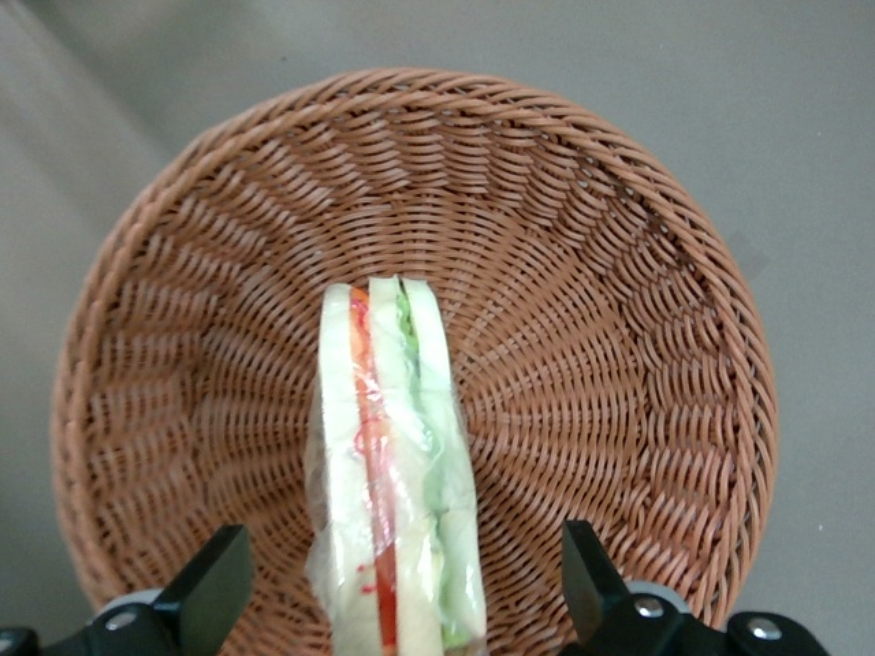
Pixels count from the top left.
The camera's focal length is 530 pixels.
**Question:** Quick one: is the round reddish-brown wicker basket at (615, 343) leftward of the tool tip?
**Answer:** No.

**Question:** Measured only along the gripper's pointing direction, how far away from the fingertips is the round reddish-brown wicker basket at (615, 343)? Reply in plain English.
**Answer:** Projected onto the approach axis, the distance from the fingertips to the round reddish-brown wicker basket at (615, 343) comes to 99mm.

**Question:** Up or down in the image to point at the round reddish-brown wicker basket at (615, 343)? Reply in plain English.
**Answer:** The gripper, to aim squarely at the round reddish-brown wicker basket at (615, 343), must move in the image up.

